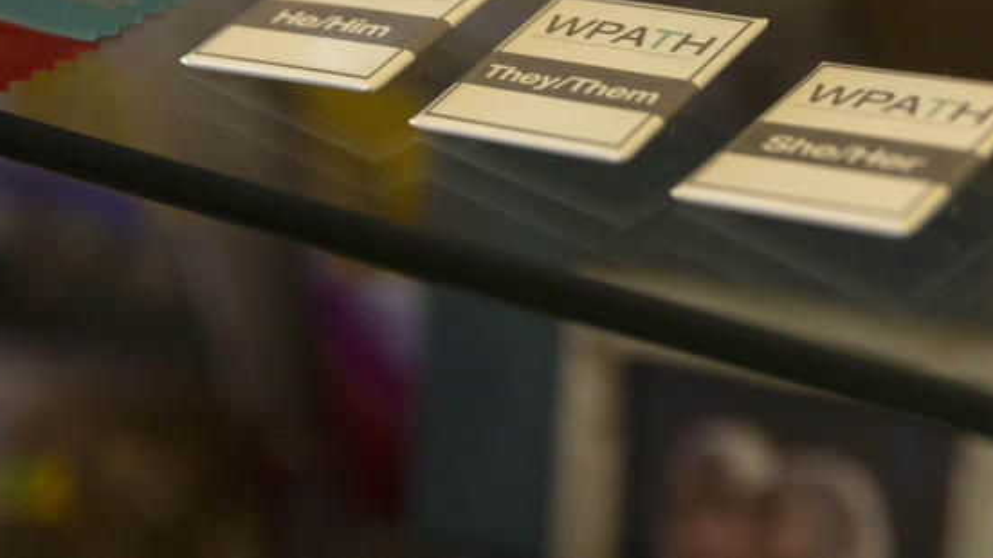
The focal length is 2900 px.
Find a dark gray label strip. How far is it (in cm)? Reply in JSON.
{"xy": [853, 152], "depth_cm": 53.7}
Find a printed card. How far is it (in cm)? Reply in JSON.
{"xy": [864, 148], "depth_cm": 53.8}
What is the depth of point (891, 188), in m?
0.526
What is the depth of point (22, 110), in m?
0.564
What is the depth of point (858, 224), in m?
0.520
